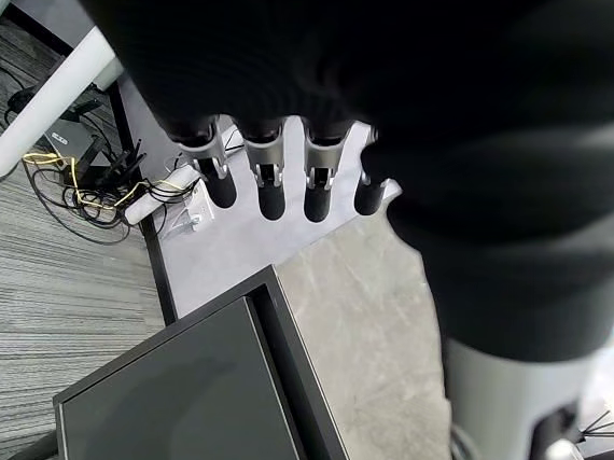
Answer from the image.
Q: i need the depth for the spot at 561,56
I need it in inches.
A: 1.7 inches
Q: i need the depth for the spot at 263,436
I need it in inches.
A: 13.1 inches
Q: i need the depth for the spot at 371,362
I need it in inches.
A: 12.3 inches
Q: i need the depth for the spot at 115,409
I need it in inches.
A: 16.4 inches
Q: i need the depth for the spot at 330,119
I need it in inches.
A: 3.3 inches
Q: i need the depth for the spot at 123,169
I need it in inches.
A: 42.4 inches
